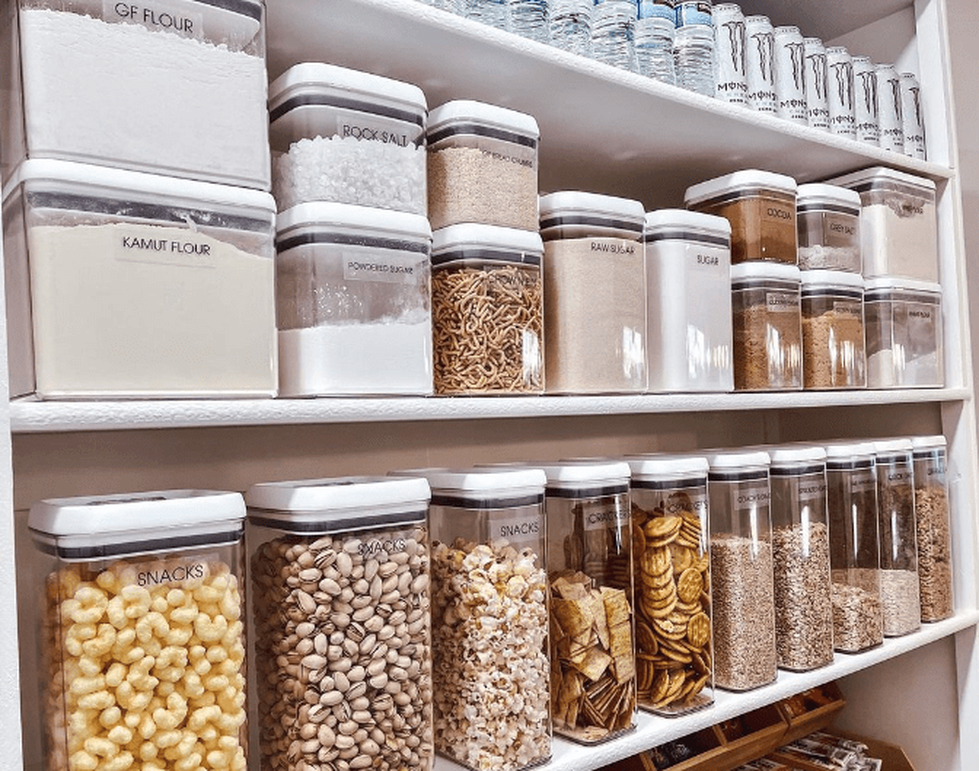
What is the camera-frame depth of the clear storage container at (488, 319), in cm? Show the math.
Edges: (486, 225), (489, 394)
Physical size across the view ≈ 21.5 cm
Size in the image = √((489 - 486)² + (394 - 225)²) = 169 px
Focal length ≈ 930 px
Depth = focal length × physical size / size in the image = 930 × 21.5 / 169 = 118.3 cm
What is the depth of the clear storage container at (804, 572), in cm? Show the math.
Edges: (796, 445), (806, 671)
Physical size across the view ≈ 37.4 cm
Size in the image = √((806 - 796)² + (671 - 445)²) = 226 px
Depth = focal length × physical size / size in the image = 930 × 37.4 / 226 = 153.9 cm
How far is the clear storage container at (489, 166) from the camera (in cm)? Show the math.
Edges: (482, 102), (482, 224)
Physical size across the view ≈ 15.6 cm
Size in the image = 224 - 102 = 122 px
Depth = focal length × physical size / size in the image = 930 × 15.6 / 122 = 118.9 cm
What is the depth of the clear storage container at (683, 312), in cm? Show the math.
Edges: (687, 210), (690, 392)
Physical size across the view ≈ 27.6 cm
Size in the image = √((690 - 687)² + (392 - 210)²) = 182 px
Depth = focal length × physical size / size in the image = 930 × 27.6 / 182 = 141.0 cm
